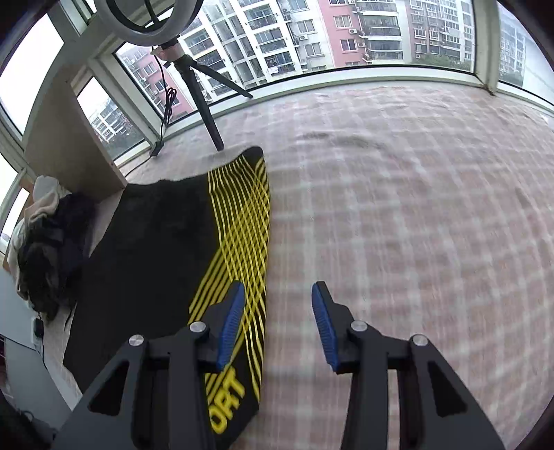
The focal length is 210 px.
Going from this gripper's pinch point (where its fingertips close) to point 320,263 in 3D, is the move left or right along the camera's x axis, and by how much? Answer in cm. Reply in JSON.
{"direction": "right", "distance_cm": 4.0}

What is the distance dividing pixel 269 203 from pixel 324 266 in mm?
95

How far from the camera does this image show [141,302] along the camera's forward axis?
0.752 feet

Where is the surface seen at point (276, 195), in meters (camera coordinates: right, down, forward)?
(-0.001, -0.044, 0.256)

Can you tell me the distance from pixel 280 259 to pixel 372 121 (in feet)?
0.822

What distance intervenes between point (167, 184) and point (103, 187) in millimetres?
324

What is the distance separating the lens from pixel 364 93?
317 millimetres

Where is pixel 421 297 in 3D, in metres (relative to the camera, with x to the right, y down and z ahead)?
(0.126, 0.057, 0.148)

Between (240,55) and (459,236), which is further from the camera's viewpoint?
(240,55)

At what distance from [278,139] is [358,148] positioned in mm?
126

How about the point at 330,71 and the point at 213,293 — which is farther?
the point at 330,71

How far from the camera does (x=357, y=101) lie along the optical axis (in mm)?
308

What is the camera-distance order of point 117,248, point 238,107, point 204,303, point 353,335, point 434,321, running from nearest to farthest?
1. point 353,335
2. point 434,321
3. point 204,303
4. point 117,248
5. point 238,107

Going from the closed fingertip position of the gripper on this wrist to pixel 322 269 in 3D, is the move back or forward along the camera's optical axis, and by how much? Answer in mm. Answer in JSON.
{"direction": "forward", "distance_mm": 64}

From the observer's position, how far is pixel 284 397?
0.476ft

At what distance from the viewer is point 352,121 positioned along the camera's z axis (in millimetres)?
284

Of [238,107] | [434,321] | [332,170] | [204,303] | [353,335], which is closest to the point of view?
[353,335]

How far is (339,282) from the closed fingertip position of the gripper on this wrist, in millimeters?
77

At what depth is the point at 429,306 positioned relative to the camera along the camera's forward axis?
0.465 ft

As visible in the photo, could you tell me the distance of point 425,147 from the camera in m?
0.221

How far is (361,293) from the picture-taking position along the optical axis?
17.0cm

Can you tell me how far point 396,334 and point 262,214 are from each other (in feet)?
0.584

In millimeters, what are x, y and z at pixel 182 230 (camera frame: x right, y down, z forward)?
(-123, -1, 258)

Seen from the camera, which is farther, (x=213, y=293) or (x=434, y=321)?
(x=213, y=293)

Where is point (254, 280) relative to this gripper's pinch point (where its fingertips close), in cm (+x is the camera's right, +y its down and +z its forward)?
(-2.3, 1.0, 6.6)

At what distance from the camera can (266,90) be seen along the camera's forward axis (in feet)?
1.291

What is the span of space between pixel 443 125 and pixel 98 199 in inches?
33.15
